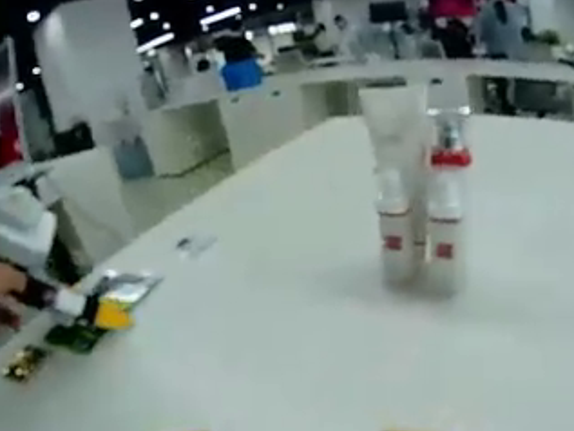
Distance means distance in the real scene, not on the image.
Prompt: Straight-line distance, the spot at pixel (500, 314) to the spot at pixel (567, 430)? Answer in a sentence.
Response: As the crow flies, the spot at pixel (500, 314) to the spot at pixel (567, 430) is 0.129 metres.

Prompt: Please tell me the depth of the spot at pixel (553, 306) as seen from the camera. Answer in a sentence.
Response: The range from the camera to the spot at pixel (553, 306) is 0.276 metres.

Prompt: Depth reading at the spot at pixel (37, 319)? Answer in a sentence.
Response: The distance from the camera to the spot at pixel (37, 319) comes out to 0.449 metres.

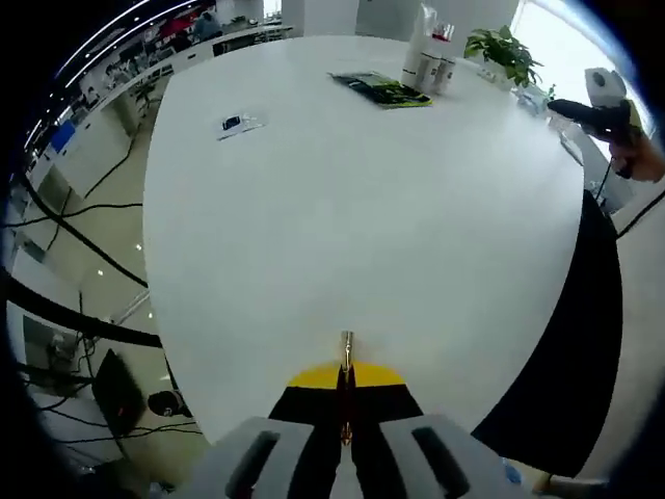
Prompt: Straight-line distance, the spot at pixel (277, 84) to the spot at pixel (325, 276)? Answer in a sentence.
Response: As the crow flies, the spot at pixel (277, 84) to the spot at pixel (325, 276) is 0.325 metres.

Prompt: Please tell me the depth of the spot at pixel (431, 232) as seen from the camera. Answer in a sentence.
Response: The range from the camera to the spot at pixel (431, 232) is 0.159 metres.

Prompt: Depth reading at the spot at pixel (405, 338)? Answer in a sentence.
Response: The distance from the camera to the spot at pixel (405, 338) comes out to 0.126 metres.

